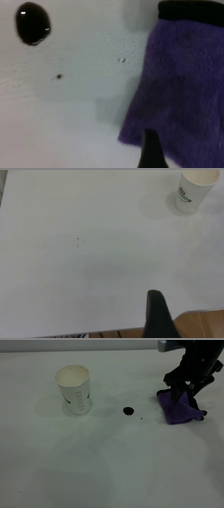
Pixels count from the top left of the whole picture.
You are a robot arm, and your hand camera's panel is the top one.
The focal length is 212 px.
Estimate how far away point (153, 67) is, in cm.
17.1
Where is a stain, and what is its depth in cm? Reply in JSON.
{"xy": [33, 22], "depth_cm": 17.5}
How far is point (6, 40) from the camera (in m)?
0.180
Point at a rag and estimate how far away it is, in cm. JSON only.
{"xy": [182, 87], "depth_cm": 17.0}
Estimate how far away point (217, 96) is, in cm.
16.6
